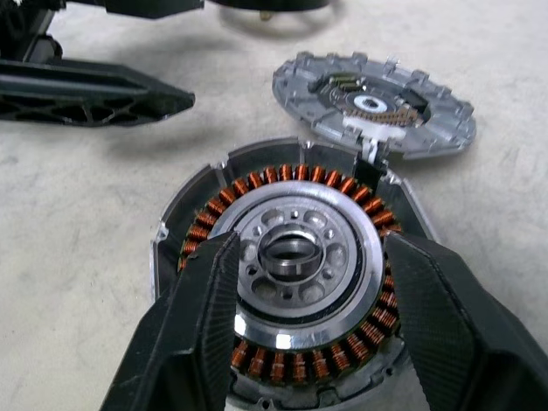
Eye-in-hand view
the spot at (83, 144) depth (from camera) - 17.5 centimetres.
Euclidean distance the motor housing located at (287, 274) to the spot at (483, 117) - 13.3 centimetres.
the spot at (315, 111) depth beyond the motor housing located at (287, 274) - 2.7 centimetres.
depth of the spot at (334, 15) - 22.2 centimetres.
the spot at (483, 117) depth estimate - 16.8 centimetres.
